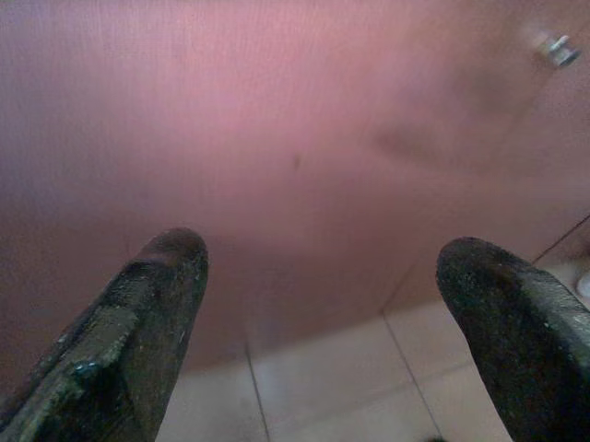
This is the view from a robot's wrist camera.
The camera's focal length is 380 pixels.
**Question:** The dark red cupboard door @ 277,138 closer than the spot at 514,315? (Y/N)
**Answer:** N

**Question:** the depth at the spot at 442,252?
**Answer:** 10.2cm

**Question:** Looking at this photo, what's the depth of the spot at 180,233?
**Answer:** 9.6cm

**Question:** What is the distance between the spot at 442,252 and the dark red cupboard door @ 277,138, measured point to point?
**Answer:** 19.4cm

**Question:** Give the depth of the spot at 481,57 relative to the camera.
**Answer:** 27.1cm

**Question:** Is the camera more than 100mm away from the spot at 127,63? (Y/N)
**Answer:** Y

